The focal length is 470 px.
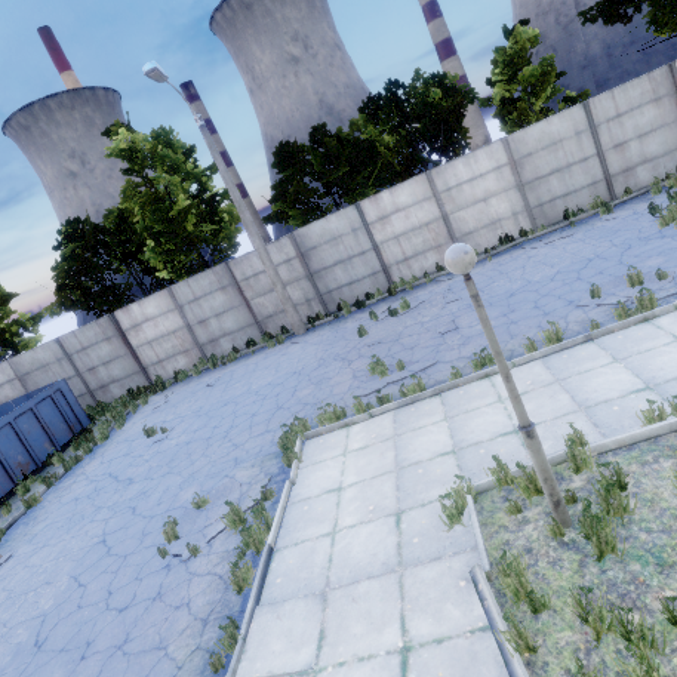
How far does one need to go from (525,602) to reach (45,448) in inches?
676

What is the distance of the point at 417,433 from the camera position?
8695 millimetres

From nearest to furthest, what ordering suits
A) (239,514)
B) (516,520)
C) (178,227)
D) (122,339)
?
1. (516,520)
2. (239,514)
3. (178,227)
4. (122,339)

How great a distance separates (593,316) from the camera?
32.2 feet

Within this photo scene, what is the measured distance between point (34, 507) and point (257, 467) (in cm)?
796

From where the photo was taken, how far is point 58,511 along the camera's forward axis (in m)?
12.7

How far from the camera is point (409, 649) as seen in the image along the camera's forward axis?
514 cm

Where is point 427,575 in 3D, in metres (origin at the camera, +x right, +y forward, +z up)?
(1.04, 5.86, -2.73)

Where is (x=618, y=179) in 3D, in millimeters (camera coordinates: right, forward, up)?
(10179, 16820, 5818)

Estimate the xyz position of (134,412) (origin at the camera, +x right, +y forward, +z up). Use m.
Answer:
(-7.84, 18.48, -2.74)

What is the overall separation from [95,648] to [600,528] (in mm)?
7010

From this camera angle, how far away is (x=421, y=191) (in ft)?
57.7

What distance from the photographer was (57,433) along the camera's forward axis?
57.9 ft

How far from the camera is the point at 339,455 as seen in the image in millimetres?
9158

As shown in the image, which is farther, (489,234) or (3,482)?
(489,234)

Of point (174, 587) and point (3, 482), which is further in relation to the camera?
point (3, 482)

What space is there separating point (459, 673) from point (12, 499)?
1552 cm

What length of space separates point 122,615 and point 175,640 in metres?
1.52

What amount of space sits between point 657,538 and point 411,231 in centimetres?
1451

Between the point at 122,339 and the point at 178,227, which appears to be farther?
the point at 122,339

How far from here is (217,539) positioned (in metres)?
8.40

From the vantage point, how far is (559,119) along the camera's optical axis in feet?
53.1

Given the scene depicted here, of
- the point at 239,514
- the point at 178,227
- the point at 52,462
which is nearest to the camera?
the point at 239,514
